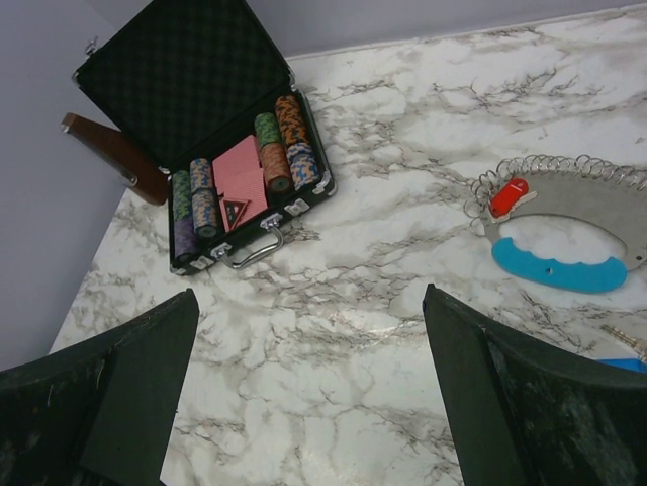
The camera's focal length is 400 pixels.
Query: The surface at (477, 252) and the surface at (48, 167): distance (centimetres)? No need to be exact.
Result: 80 centimetres
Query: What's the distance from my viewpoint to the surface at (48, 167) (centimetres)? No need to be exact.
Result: 76 centimetres
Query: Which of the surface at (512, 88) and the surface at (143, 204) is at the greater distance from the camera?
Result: the surface at (143, 204)
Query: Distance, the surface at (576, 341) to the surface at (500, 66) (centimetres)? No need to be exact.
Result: 35 centimetres
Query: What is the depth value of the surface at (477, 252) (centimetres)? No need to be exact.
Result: 43 centimetres
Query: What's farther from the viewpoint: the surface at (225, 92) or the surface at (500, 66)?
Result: the surface at (225, 92)
